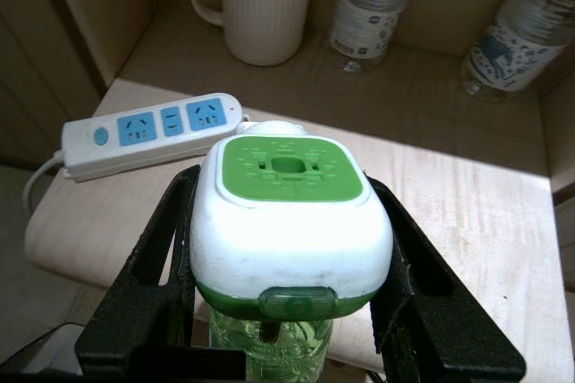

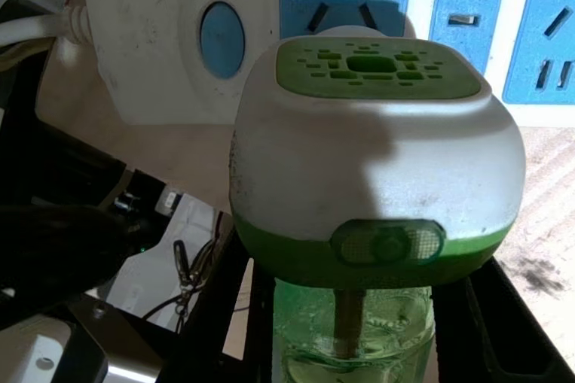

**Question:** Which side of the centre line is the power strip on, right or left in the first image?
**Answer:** Left.

